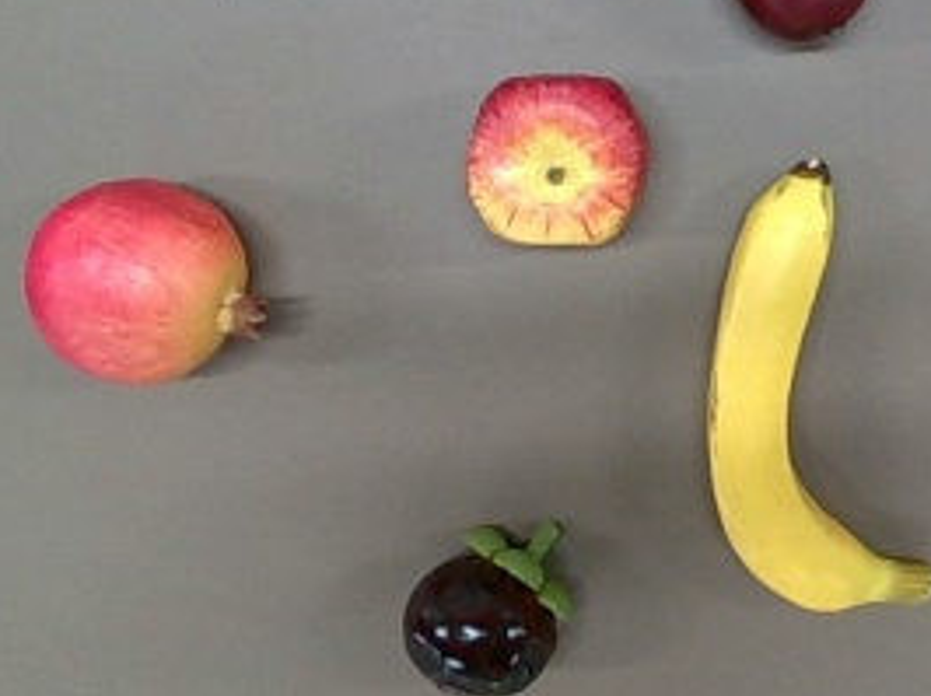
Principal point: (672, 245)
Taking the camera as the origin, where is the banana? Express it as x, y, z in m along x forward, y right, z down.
(0.539, 0.046, 0.118)
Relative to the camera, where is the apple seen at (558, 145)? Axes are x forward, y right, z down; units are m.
(0.480, -0.040, -0.036)
